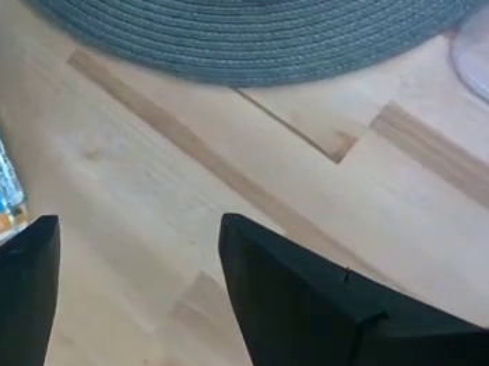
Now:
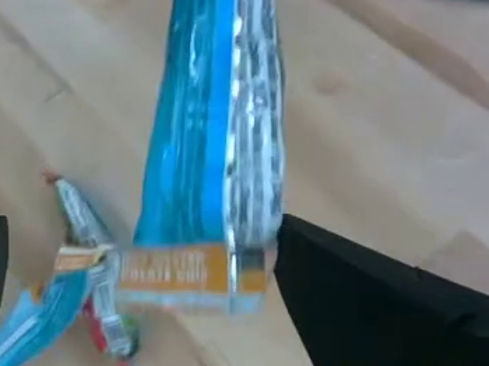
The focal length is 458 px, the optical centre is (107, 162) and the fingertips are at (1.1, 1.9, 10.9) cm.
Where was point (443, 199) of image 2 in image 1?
[185, 247]
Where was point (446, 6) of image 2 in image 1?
[177, 86]
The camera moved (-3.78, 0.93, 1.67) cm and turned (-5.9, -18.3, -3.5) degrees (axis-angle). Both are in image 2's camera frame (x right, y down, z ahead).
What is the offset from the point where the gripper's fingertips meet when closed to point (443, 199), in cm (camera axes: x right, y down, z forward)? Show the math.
Same point in image 1: (185, 247)
Lens distortion: small
Corrected for the turn = (185, 247) rotated by (5.9, 18.3, 3.5) degrees = (343, 215)
Shift in x = 343 − 443 = -100 px
Pixels from centre = 343 − 107 = 236 px
Depth = (focal length × move right − pixels from centre × move ahead) / shift = (458 × (-3.78) − 236 × 1.67) / (-100) = (-1731.24 − 394.12) / (-100) = -2125.36 / (-100) = 21.3 cm
Right of the camera ≈ 15.9 cm
Down from the camera ≈ 1.7 cm
From the fingertips = (right, down, depth) − fingertips = (15.9, 1.7, 21.3) − (1.1, 1.9, 10.9) = (14.8, -0.2, 10.4) cm
Would the fingertips close on that exact spot? no
